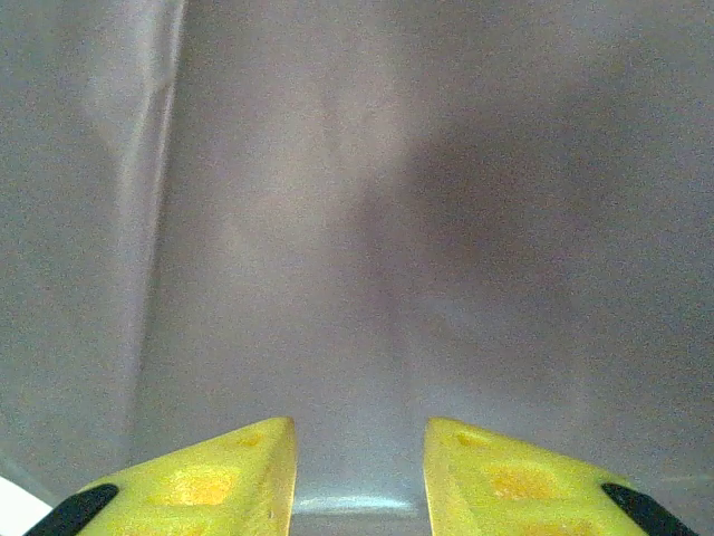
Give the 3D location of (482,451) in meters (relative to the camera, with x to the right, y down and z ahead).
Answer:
(0.021, 0.030, 0.073)

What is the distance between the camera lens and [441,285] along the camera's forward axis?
0.422 ft

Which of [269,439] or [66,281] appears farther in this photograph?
[66,281]

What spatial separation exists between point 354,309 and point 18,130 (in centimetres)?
13.1

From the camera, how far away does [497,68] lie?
0.101 m

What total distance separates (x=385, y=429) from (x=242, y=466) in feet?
0.324

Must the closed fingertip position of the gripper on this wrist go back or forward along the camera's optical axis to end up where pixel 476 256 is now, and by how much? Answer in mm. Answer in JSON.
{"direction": "forward", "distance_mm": 29}

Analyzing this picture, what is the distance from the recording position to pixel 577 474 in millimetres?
66

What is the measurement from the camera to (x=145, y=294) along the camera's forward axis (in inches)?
6.54

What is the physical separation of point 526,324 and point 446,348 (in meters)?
0.025

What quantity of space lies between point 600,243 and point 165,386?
172 millimetres

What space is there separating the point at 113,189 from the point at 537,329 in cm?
14.4

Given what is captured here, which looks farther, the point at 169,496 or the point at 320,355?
the point at 320,355

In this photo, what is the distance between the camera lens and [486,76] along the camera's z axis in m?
0.102

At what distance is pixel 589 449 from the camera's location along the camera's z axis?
0.454 ft

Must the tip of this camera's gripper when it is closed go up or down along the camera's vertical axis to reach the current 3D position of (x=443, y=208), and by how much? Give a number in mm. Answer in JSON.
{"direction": "up", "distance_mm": 53}

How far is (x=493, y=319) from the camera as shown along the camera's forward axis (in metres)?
0.129

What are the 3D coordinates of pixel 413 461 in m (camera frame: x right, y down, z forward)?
(0.021, 0.071, 0.163)

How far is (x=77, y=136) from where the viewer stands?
0.472 feet

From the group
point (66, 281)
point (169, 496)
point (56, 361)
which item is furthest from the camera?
point (56, 361)

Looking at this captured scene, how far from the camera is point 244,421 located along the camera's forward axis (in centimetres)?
18.1

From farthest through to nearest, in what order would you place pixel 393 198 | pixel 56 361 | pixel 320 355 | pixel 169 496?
pixel 56 361 → pixel 320 355 → pixel 393 198 → pixel 169 496

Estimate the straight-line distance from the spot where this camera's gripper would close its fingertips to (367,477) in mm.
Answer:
93

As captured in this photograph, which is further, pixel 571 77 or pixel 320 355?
pixel 320 355

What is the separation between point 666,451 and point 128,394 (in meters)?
0.208

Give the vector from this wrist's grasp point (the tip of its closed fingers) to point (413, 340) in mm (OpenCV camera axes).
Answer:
(17, -14, 47)

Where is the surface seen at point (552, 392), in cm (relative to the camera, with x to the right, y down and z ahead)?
(6.0, 3.7, 13.3)
